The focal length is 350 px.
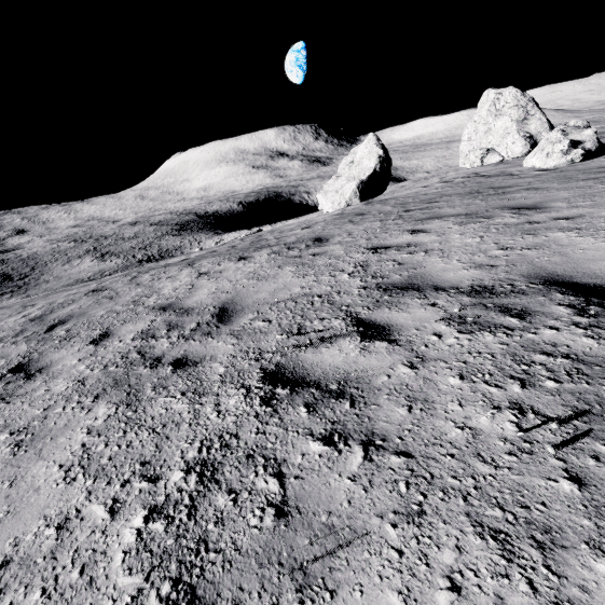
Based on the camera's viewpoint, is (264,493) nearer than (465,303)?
Yes

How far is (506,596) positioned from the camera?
1.19 metres

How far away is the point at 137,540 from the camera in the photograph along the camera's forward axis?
1.71 m

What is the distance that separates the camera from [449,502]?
1556 mm

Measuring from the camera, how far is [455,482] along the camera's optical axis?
64.6 inches

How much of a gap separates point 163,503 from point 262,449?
24.4 inches

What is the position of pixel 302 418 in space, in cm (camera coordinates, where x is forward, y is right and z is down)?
(233, 0, 80)

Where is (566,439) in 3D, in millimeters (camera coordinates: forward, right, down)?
(1736, 1329, 692)

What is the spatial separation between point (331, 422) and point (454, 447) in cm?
74

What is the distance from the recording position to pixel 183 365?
11.8ft

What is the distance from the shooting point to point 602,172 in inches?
343

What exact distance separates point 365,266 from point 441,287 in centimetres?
163

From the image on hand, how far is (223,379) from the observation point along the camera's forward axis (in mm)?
3110

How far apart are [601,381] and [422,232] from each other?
492cm

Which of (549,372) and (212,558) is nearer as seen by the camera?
(212,558)

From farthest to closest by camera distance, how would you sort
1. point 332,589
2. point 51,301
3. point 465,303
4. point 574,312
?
point 51,301, point 465,303, point 574,312, point 332,589

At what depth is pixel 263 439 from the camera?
2.23m

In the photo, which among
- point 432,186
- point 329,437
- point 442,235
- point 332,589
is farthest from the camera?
point 432,186

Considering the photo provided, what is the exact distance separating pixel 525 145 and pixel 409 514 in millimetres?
32062

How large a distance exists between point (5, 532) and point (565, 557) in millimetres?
2809

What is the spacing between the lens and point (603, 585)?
1163mm

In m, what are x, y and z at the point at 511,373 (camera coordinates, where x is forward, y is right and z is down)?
(2.31, 1.39, 0.48)

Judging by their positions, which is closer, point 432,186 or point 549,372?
point 549,372
